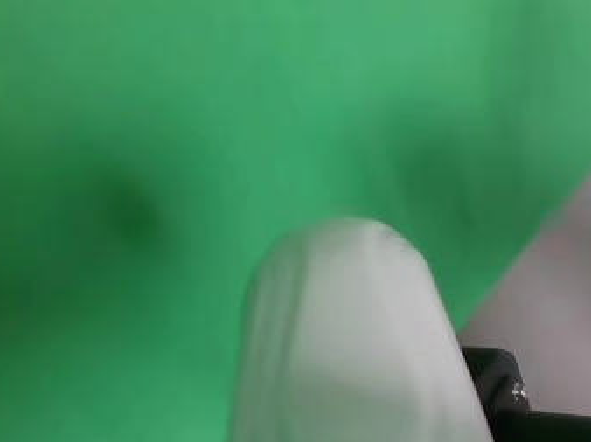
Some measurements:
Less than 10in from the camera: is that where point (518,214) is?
no
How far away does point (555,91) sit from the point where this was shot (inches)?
25.3in
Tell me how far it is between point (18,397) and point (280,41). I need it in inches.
7.4in
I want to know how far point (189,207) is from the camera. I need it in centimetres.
41.6cm
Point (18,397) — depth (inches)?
14.2in
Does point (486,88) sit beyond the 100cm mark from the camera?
no
